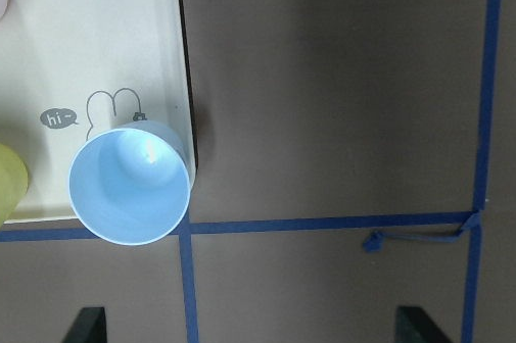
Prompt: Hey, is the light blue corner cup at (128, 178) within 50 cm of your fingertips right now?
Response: Yes

